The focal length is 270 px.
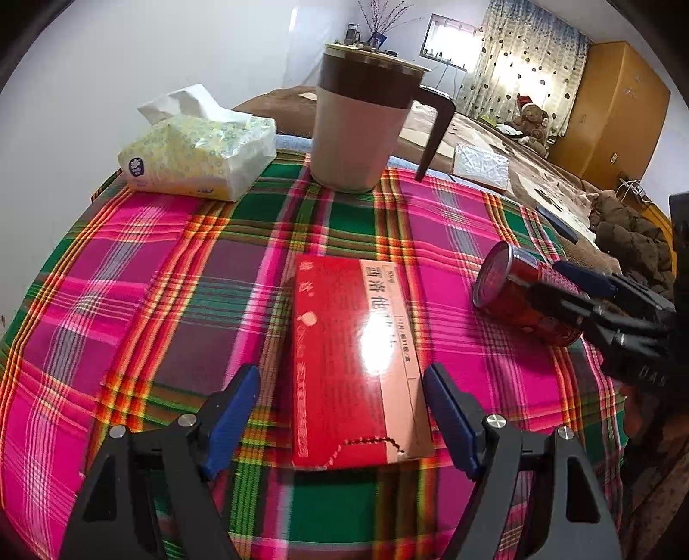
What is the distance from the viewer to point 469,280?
187 mm

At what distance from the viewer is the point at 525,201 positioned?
522mm

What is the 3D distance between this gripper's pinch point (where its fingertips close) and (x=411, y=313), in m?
0.06

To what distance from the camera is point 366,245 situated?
190 mm

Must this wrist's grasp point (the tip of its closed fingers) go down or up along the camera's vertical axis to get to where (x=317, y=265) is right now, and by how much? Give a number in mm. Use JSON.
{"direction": "up", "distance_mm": 53}

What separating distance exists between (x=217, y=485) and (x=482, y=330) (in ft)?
0.57

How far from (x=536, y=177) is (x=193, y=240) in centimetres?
121.7

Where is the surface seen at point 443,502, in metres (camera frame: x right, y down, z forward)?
(0.049, 0.097, 0.092)

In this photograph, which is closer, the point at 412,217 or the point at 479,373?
the point at 479,373

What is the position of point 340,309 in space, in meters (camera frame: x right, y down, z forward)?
(0.000, 0.005, 0.129)

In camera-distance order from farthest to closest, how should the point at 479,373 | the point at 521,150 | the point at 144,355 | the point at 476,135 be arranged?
the point at 521,150 → the point at 476,135 → the point at 479,373 → the point at 144,355

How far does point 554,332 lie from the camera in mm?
138

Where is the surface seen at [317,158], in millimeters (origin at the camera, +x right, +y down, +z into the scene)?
(-21, -128, 219)

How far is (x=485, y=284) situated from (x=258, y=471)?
0.572 ft

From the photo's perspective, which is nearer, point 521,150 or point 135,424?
point 135,424

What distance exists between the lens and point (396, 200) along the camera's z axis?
233 millimetres

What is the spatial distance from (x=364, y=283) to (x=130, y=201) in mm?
231

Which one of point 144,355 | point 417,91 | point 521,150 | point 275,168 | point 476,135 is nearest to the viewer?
point 144,355

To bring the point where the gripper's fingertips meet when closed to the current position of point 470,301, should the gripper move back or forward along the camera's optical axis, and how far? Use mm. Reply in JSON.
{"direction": "forward", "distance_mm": 43}

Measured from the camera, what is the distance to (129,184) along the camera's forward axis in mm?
182

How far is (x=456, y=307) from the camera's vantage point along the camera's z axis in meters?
0.17

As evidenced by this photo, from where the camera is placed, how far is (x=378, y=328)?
0.412 ft

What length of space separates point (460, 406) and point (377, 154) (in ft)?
0.68

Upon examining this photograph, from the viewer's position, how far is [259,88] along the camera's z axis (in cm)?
118.2

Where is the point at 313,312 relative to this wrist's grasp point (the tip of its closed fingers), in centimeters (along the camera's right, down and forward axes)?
(-1.3, -2.8, -0.5)

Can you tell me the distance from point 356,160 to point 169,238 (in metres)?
0.17
